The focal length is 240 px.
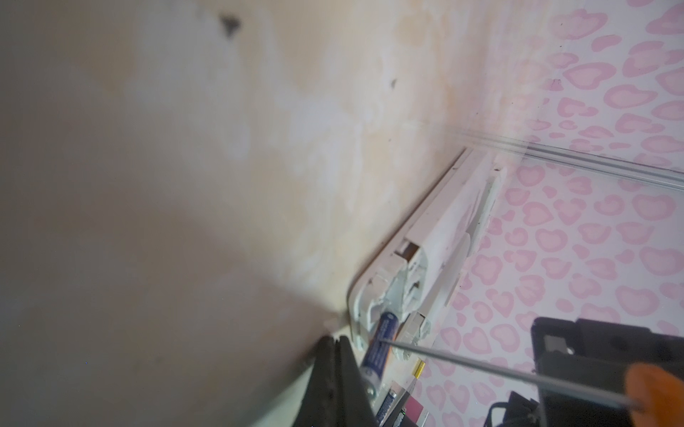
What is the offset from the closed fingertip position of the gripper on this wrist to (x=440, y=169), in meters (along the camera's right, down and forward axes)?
(0.059, -0.073, 0.035)

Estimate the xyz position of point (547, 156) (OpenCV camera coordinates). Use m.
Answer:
(0.657, -0.165, 0.730)

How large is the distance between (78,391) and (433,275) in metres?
0.137

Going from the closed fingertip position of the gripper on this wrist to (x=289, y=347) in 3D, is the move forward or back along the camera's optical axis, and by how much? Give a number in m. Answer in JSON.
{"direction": "back", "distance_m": 0.018}

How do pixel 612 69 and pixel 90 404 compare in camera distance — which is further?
pixel 612 69

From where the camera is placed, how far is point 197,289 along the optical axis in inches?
1.70

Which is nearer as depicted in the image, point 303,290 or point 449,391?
point 303,290

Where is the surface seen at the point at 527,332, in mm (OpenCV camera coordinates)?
(560, 321, 688)

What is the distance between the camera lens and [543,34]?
8.72 inches

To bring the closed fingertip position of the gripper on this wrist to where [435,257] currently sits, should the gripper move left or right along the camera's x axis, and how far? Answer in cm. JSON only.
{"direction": "right", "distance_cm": 5.6}

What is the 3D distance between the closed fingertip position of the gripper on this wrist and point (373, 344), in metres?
0.017

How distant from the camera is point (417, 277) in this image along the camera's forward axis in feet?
0.379

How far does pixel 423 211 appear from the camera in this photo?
0.118 metres

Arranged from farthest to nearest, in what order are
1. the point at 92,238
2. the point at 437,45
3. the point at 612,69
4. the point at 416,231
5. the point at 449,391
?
the point at 449,391
the point at 612,69
the point at 416,231
the point at 437,45
the point at 92,238

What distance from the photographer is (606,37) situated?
1.370 feet

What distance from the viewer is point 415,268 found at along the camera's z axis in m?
0.110

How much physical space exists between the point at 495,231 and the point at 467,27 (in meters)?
0.847

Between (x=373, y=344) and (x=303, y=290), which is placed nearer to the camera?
(x=303, y=290)

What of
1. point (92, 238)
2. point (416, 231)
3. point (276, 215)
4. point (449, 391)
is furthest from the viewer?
point (449, 391)

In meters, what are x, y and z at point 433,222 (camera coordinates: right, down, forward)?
(0.047, 0.004, 0.113)

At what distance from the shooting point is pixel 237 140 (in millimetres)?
39

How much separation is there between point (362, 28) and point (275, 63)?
0.93 inches

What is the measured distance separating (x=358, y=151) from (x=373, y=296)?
0.053 meters

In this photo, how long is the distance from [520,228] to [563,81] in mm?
394

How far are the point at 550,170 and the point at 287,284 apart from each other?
38.42 inches

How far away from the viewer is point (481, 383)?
711mm

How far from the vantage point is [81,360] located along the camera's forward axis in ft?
0.109
